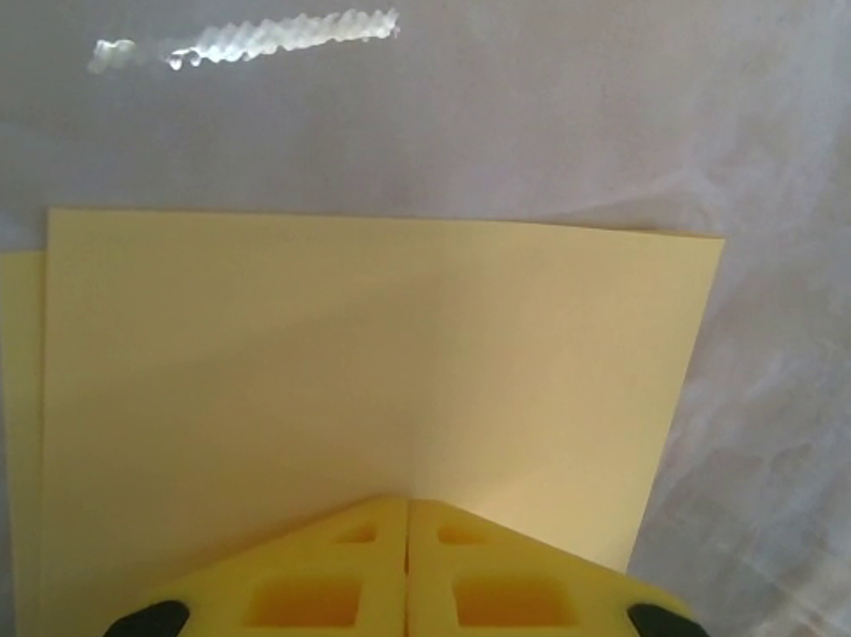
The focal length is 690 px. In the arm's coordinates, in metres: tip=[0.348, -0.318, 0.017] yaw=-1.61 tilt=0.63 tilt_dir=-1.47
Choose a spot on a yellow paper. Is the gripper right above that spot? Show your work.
Yellow paper: pixel (20, 267)
Going straight down, the gripper lands at: (401, 525)
Error right in the image: about -0.039 m
Error up in the image: about 0.047 m
Image right, in the arm's axes = (cos(yaw), sin(yaw)) = (cos(-1.61), sin(-1.61)) = (-0.039, -0.999)
Image up, in the arm's axes = (-sin(yaw), cos(yaw)) = (0.999, -0.039)
Move = error right * image right + error up * image up = -0.039 * (-0.039, -0.999) + 0.047 * (0.999, -0.039) = (0.048, 0.037) m
Target = tip + move = (0.348, -0.318) + (0.048, 0.037) = (0.396, -0.281) m
Length of the move = sqrt(0.048^2 + 0.037^2) = 0.061 m
Lined up (within 0.02 m)? 0.061 >= 0.02, so no
